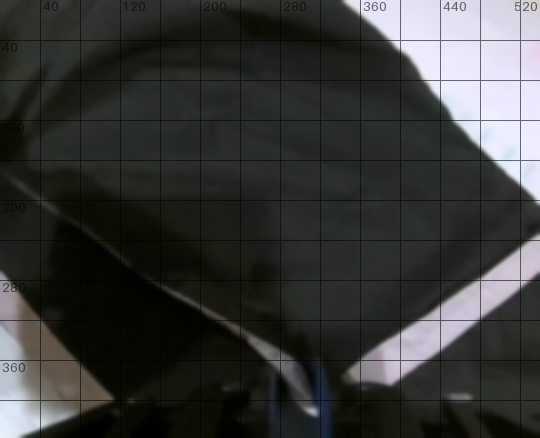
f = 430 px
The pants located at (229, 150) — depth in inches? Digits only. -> 7.9
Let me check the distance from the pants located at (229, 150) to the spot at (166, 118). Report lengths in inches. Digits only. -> 1.6
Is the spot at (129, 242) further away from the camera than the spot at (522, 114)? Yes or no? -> no
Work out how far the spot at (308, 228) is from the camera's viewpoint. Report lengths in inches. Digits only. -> 7.1
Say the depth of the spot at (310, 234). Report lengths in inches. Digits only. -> 7.0
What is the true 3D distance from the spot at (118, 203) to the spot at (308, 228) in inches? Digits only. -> 3.4
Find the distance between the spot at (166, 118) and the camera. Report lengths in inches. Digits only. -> 8.4
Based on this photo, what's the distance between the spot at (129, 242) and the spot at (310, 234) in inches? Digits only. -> 3.0
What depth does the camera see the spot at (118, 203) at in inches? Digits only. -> 7.4
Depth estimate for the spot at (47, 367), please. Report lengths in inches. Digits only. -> 6.1
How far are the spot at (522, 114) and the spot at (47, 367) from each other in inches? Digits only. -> 13.4
